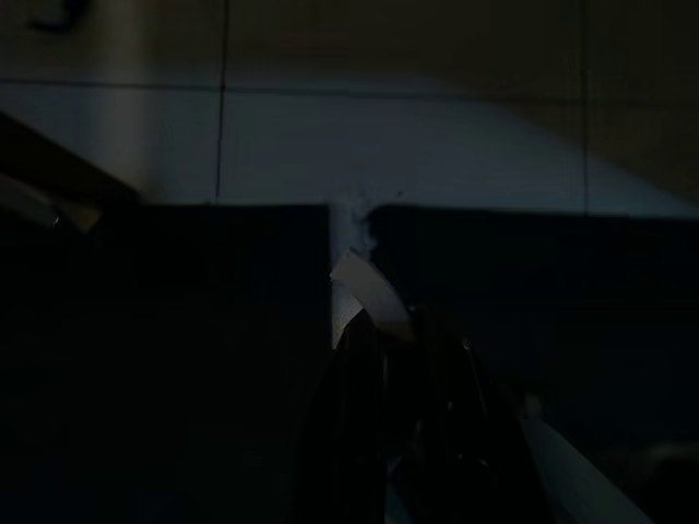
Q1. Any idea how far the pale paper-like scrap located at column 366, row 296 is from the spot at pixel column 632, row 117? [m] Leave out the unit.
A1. 0.933

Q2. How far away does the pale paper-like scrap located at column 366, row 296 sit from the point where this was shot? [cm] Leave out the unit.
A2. 9.6

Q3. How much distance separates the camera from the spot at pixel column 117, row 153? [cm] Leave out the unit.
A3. 68.7

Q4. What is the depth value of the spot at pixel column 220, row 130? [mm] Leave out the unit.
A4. 700

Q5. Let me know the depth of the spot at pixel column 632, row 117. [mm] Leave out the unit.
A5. 824

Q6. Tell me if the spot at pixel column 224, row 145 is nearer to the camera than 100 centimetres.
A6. yes

